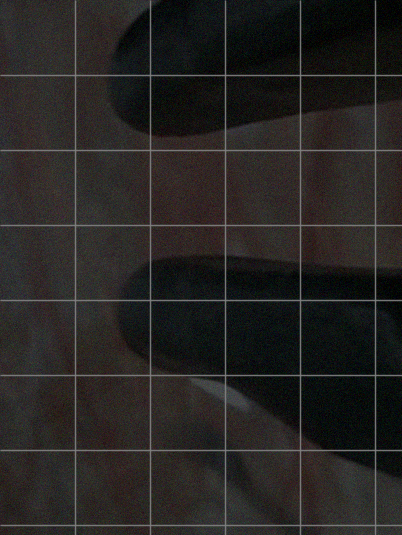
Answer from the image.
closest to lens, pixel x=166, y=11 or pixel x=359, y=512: pixel x=166, y=11
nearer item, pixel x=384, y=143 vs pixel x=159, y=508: pixel x=384, y=143
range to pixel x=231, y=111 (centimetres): 9.2
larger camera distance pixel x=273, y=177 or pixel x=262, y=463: pixel x=262, y=463
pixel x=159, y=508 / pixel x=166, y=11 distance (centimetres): 40.3
